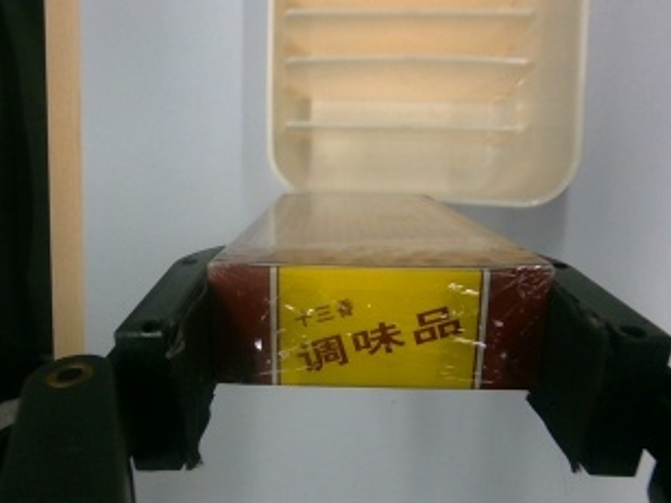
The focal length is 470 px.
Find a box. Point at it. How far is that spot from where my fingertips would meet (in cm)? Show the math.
Where the fingertips would meet: pixel (356, 297), depth ≈ 11.2 cm
Box: pixel (375, 295), depth ≈ 7.2 cm
Ahead = object depth − fingertip depth = 7.2 − 11.2 = -4.0 cm
Right of the fingertips ≈ 0.0 cm
Down from the fingertips ≈ -0.3 cm
Distance = √(ahead² + right² + down²) = √((-4.0)² + 0.0² + (-0.3)²) = 4.0 cm
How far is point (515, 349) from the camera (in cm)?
7.6
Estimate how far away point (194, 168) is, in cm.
30.7
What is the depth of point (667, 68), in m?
0.284
